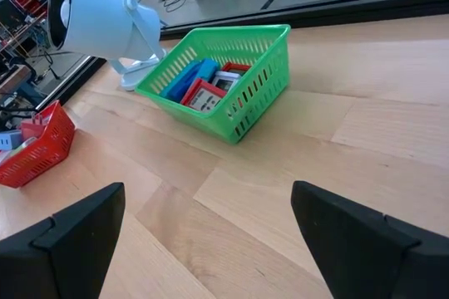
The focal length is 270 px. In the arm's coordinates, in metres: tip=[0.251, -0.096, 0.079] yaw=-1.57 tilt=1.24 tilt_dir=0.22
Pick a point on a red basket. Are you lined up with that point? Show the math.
Red basket: pixel (46, 153)
Where the gripper would land if it went straight down: (287, 274)
Gap right in the picture ≈ -0.307 m
Gap up in the picture ≈ 0.235 m
Picture right, in the arm's axes = (cos(yaw), sin(yaw)) = (cos(-1.57), sin(-1.57)) = (0.001, -1.000)
Picture up, in the arm's axes = (-sin(yaw), cos(yaw)) = (1.000, 0.001)
Move = gap right * picture right + gap up * picture up = -0.307 * (0.001, -1.000) + 0.235 * (1.000, 0.001) = (0.235, 0.307) m
New position = tip + move = (0.251, -0.096) + (0.235, 0.307) = (0.486, 0.211) m
Distance to move = sqrt(0.235^2 + 0.307^2) = 0.387 m
Lined up (within 0.02 m)? 0.387 >= 0.02, so no
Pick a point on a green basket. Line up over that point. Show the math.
Green basket: pixel (247, 45)
Where the gripper would land if it went straight down: (287, 274)
Gap right in the picture ≈ 0.031 m, ignoring height (the point only appears left of the landing spot because of the viewpoint)
Gap up in the picture ≈ 0.214 m
Picture right, in the arm's axes = (cos(yaw), sin(yaw)) = (cos(-1.57), sin(-1.57)) = (0.001, -1.000)
Picture up, in the arm's axes = (-sin(yaw), cos(yaw)) = (1.000, 0.001)
Move = gap right * picture right + gap up * picture up = 0.031 * (0.001, -1.000) + 0.214 * (1.000, 0.001) = (0.214, -0.031) m
New position = tip + move = (0.251, -0.096) + (0.214, -0.031) = (0.465, -0.127) m
Distance to move = sqrt(0.214^2 + (-0.031)^2) = 0.216 m
Lined up before moving (within 0.02 m)? 0.216 >= 0.02, so no
